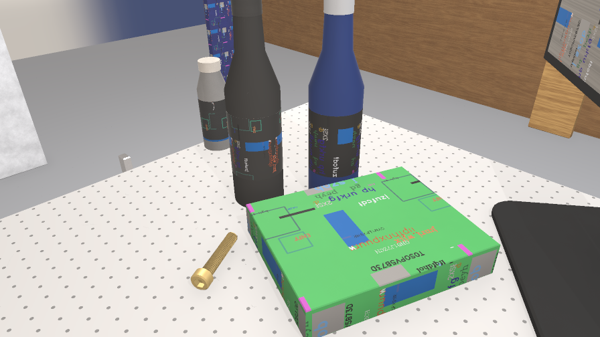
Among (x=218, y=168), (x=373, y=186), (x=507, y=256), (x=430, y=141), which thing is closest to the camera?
(x=507, y=256)

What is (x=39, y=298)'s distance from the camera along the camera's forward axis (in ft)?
1.296

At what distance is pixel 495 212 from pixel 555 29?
0.256 meters

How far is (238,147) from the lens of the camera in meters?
0.475

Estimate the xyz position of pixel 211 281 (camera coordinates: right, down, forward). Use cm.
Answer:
(-8.1, 10.3, 39.9)

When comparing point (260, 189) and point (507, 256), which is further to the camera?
point (260, 189)

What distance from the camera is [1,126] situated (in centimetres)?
214.0

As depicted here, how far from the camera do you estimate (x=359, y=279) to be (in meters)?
0.362

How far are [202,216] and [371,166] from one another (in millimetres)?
236

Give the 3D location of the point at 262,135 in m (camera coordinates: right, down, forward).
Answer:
(-0.040, -0.035, 0.464)

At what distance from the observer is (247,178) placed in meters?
0.491

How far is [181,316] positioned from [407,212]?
23.6cm

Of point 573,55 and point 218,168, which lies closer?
point 573,55

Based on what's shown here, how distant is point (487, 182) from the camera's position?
55.5 centimetres

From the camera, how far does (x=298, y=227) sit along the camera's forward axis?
0.422 metres

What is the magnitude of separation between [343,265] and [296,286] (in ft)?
0.155

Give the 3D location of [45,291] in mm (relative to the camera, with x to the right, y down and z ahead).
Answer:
(-235, 113, 403)

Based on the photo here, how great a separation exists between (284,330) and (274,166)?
0.189 meters

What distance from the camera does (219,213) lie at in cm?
50.4

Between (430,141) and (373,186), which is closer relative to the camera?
(373,186)

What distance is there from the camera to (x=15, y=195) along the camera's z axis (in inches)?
82.73

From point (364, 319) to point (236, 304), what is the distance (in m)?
0.112

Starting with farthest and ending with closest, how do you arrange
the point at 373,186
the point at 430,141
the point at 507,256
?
the point at 430,141, the point at 373,186, the point at 507,256
